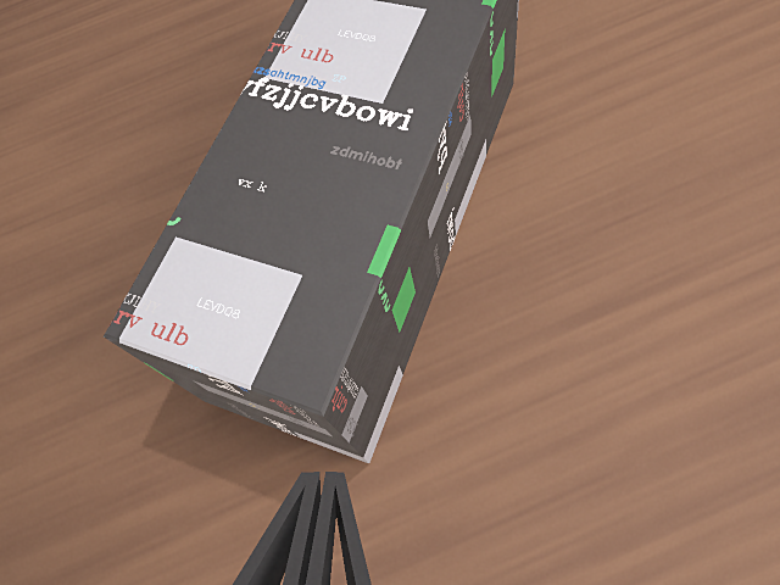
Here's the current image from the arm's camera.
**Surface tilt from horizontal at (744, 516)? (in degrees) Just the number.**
0

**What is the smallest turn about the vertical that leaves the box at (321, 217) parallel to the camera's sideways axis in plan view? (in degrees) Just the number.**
69

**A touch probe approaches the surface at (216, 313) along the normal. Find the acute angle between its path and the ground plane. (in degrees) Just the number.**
90

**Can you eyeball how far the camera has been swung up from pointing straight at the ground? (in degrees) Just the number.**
25

